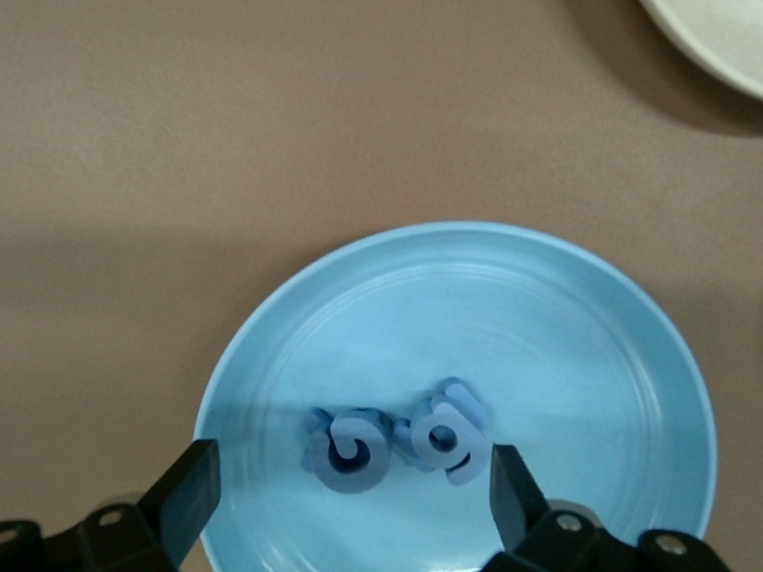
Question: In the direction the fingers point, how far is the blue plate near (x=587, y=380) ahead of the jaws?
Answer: ~2.5 centimeters

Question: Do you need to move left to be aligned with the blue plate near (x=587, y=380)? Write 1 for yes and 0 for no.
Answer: 0

